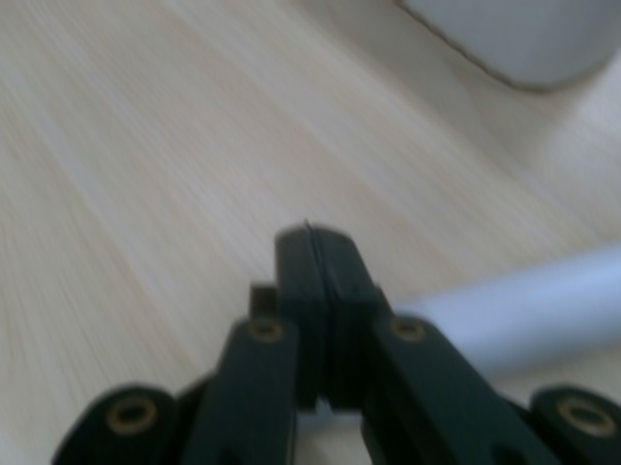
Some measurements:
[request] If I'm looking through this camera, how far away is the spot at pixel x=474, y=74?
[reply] 17.9 cm.
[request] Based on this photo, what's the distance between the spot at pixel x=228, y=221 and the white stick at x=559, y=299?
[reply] 10.1 cm.
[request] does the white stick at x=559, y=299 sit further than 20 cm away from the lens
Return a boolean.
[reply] False
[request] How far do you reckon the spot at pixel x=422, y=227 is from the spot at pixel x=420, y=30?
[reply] 9.9 cm.
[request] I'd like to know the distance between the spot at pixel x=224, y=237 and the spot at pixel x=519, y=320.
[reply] 8.7 cm.
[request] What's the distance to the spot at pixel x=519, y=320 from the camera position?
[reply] 10.4 cm.
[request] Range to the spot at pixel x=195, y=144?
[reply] 15.6 cm.
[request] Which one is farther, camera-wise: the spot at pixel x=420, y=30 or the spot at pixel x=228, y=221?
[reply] The spot at pixel x=420, y=30.
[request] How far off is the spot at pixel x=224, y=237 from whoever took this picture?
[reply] 13.9 cm.
